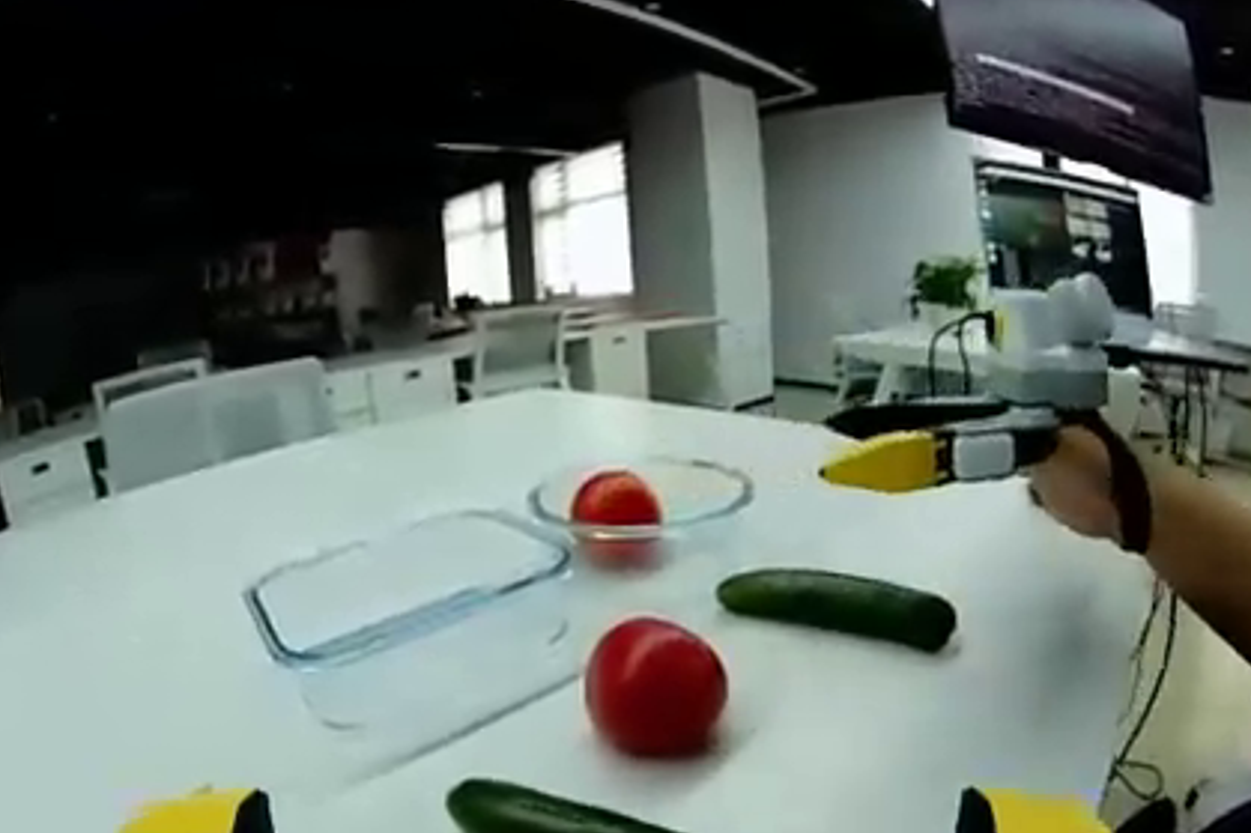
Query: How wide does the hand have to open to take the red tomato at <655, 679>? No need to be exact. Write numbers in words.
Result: sixty-six millimetres
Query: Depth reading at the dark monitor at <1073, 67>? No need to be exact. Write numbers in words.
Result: five hundred sixty-one millimetres
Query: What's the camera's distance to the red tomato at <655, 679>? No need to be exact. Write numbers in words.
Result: two hundred seventy-two millimetres
